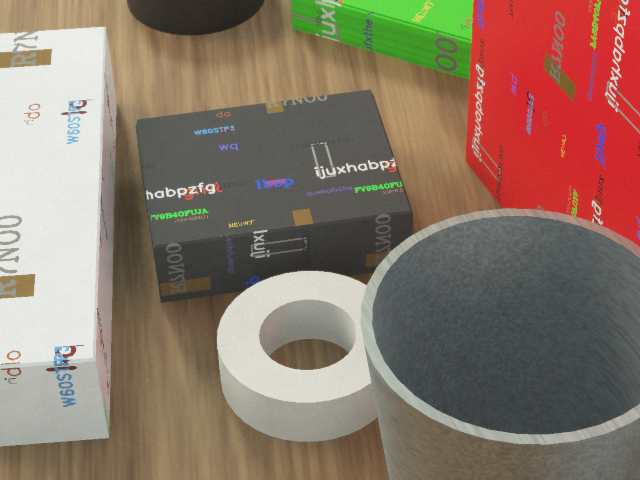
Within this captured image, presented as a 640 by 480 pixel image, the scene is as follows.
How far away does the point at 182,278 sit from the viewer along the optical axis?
0.550 metres

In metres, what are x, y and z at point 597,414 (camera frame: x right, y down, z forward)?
(0.080, 0.050, 0.456)

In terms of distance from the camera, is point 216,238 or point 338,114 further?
point 338,114

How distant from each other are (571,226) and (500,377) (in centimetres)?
5.9

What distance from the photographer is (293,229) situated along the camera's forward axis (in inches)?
21.40

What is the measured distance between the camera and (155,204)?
0.554m

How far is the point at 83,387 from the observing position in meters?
0.494

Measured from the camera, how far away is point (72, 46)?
0.607 meters

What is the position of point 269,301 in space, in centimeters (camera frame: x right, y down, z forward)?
(-1.7, 2.1, 52.9)

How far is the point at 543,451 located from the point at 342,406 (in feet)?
0.435

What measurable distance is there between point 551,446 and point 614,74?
0.147 metres

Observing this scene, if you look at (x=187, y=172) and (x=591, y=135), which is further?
(x=187, y=172)

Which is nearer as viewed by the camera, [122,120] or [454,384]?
[454,384]

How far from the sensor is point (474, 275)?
0.443 metres

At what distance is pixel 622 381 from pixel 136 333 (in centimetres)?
18.2

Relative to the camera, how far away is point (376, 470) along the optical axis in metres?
0.500

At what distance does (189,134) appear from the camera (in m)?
0.582

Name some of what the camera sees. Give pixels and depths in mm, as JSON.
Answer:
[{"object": "box", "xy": [270, 193], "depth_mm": 556}]
